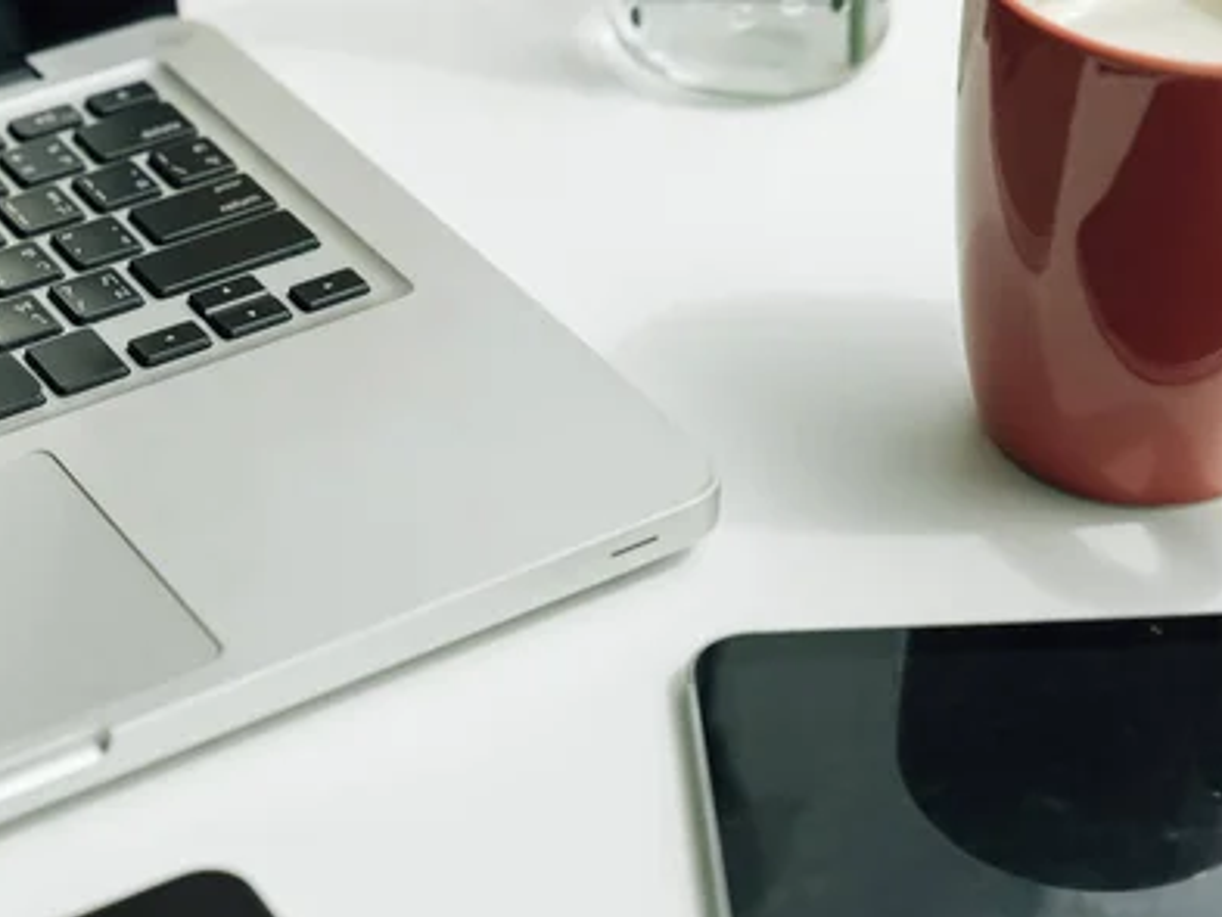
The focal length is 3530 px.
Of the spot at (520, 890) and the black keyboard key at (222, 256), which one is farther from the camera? the black keyboard key at (222, 256)
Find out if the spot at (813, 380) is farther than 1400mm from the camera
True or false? false
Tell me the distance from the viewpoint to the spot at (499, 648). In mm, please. 691mm
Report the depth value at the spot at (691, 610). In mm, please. 697mm
